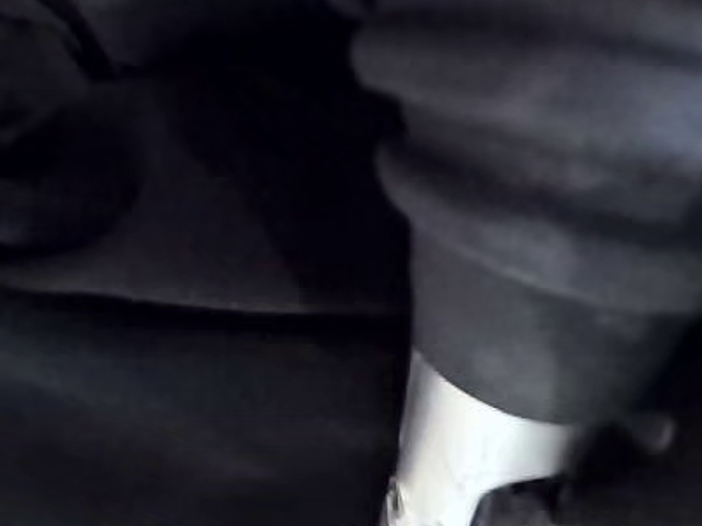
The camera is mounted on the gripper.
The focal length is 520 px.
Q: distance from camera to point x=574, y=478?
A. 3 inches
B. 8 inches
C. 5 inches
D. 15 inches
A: A.
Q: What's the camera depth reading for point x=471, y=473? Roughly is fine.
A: 3 inches.
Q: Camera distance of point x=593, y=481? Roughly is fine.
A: 3 inches.
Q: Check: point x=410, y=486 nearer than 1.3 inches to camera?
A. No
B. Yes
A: A.
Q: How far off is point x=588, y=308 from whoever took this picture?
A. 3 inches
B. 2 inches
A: B.
